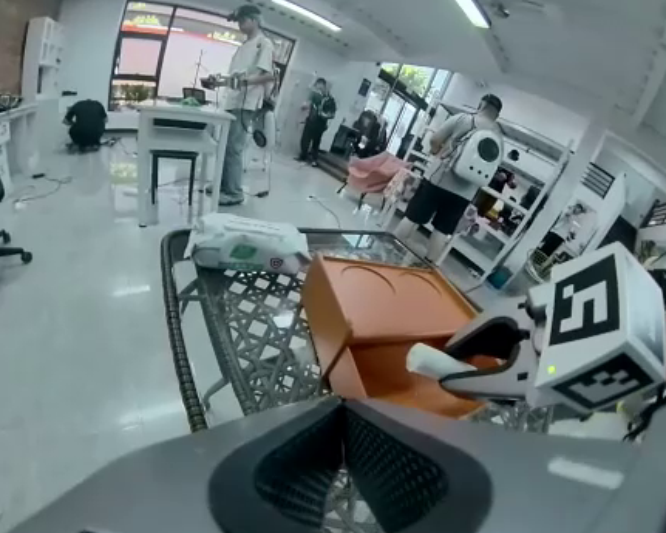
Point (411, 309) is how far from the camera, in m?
0.300m.
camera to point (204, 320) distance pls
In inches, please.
11.0in.
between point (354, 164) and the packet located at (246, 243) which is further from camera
Point (354, 164).
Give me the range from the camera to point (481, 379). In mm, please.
172mm.
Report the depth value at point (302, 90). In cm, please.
431.1cm.
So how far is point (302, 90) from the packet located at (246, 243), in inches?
215.3in.
